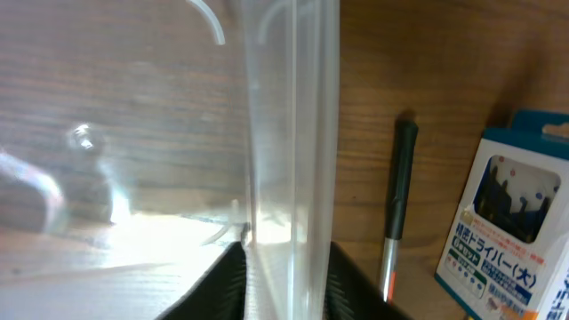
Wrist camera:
**Question:** Give an estimate of the distance between the surface at [333, 172] and the surface at [523, 63].
(1) 0.085 metres
(2) 0.025 metres
(3) 0.155 metres
(4) 0.046 metres
**Answer:** 3

**Question:** For this photo, is the surface at [125, 220] or the surface at [181, 18] closer to the camera?
(1) the surface at [181, 18]
(2) the surface at [125, 220]
**Answer:** 1

**Question:** Give me the depth of the surface at [441, 299].
(1) 0.799 metres
(2) 0.253 metres
(3) 0.371 metres
(4) 0.544 metres
**Answer:** 2

**Question:** Find the depth of the surface at [540, 23].
(1) 0.106 metres
(2) 0.362 metres
(3) 0.058 metres
(4) 0.196 metres
**Answer:** 4

**Question:** What's the z-distance of the surface at [523, 63] from the camera?
(1) 0.203 metres
(2) 0.028 metres
(3) 0.055 metres
(4) 0.105 metres
**Answer:** 1

**Question:** how far away is the surface at [36, 204] from the camera in this shot
(1) 0.024 metres
(2) 0.048 metres
(3) 0.095 metres
(4) 0.186 metres
**Answer:** 4

